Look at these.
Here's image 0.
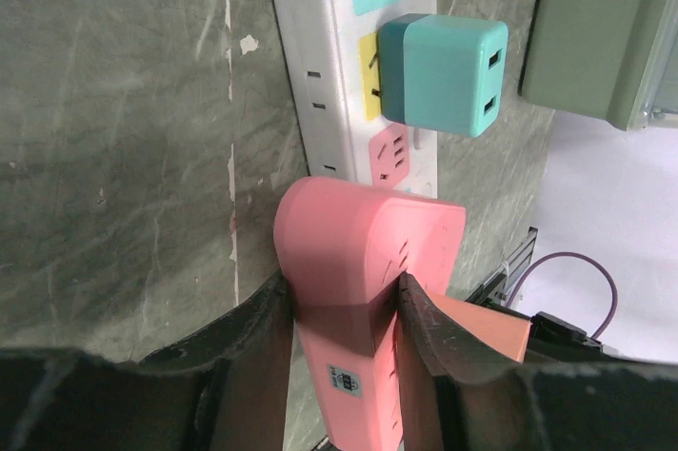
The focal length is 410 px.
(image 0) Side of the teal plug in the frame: right.
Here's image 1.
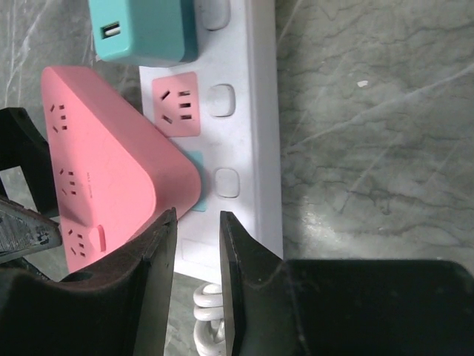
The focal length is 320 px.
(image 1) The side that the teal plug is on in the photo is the left.
